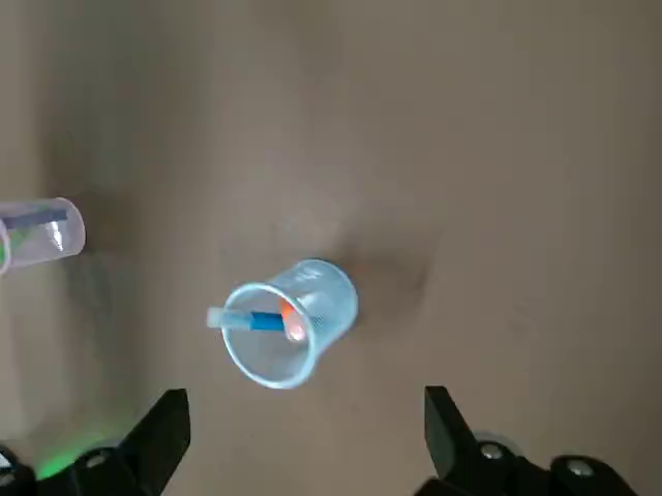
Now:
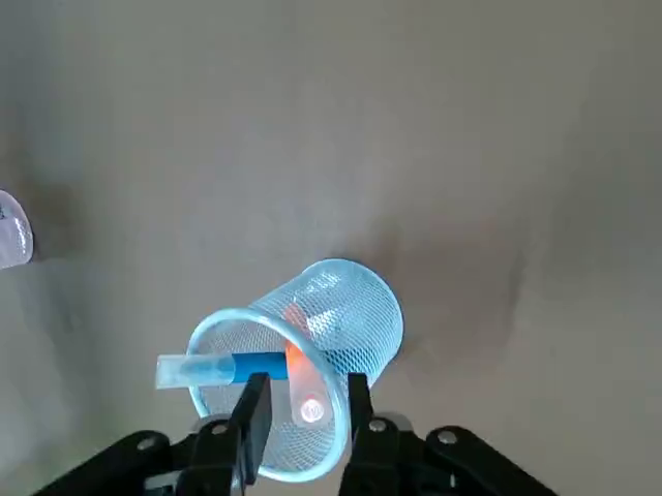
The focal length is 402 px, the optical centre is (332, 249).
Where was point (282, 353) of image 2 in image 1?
[280, 314]
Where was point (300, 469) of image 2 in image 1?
[288, 381]
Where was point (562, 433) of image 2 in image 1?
[451, 375]
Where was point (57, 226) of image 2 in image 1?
[108, 228]
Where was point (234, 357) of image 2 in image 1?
[252, 314]
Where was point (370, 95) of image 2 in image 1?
[342, 160]
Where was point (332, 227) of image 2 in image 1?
[314, 240]
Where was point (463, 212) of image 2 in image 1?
[395, 235]
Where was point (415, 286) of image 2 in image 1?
[365, 280]
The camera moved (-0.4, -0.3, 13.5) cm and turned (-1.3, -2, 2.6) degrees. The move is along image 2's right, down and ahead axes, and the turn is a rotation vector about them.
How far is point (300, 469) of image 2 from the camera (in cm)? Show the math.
Same point in image 1: (288, 381)
Lens distortion: small
With the camera's turn undone = (288, 381) rotated by (1.3, 2, -2.6) degrees = (308, 372)
Disparity in y = 372 - 469 = -97 px
Pixels from centre = 372 - 249 = 123 px
Depth = (focal length * move down - pixels from centre * move ahead) / disparity = (402 * (-0.3) - 123 * 13.5) / (-97) = (-120.6 - 1660.5) / (-97) = -1781.1 / (-97) = 18.4 cm
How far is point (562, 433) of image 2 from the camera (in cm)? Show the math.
Same point in image 1: (451, 375)
Lens distortion: small
With the camera's turn undone = (451, 375) rotated by (1.3, 2, -2.6) degrees = (471, 361)
Disparity in x = 471 - 562 = -91 px
Pixels from centre = 471 - 332 = 139 px
Depth = (focal length * move right - pixels from centre * move ahead) / disparity = (402 * (-0.4) - 139 * 13.5) / (-91) = (-160.8 - 1876.5) / (-91) = -2037.3 / (-91) = 22.4 cm
